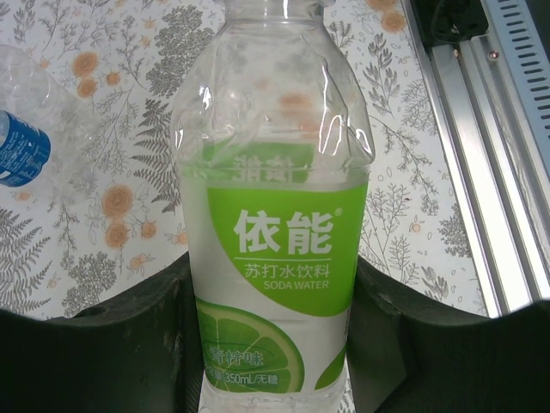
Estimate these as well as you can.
Checking: how far is the green-label bottle located at column 275, row 242 from my camera right now?
a: 619 mm
b: 88 mm
c: 169 mm
d: 323 mm
b: 88 mm
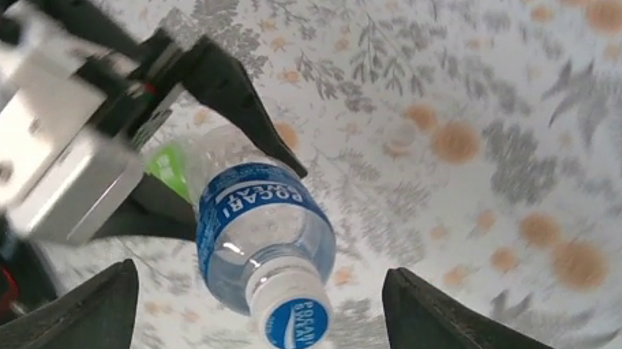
Checking: how far is the cap located at column 296, row 322 from my camera right now?
a: 201 mm
b: 103 mm
a: 201 mm
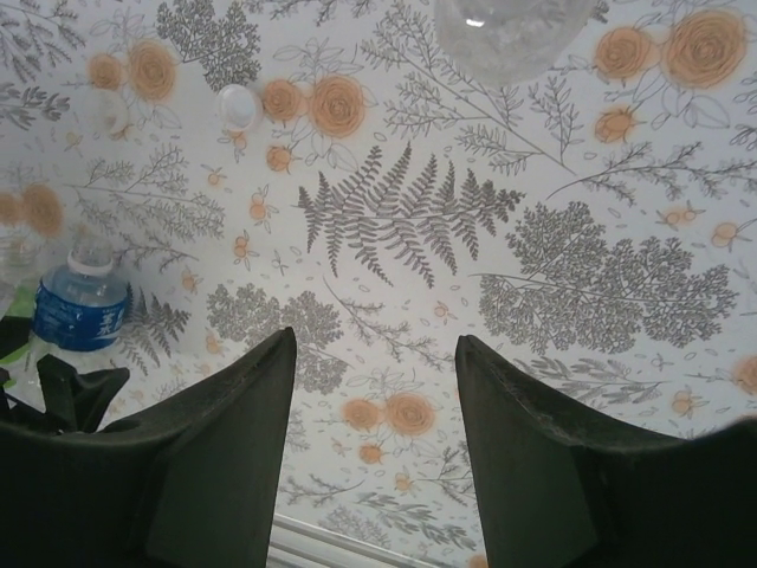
Checking: how far is the whitish bottle cap located at column 239, row 107 from my camera right now?
a: 697 mm
b: 323 mm
b: 323 mm
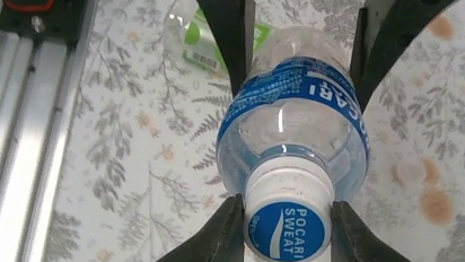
Checking: how far is the cap located at column 288, row 224 from my camera right now?
a: 78 mm
b: 139 mm
b: 139 mm
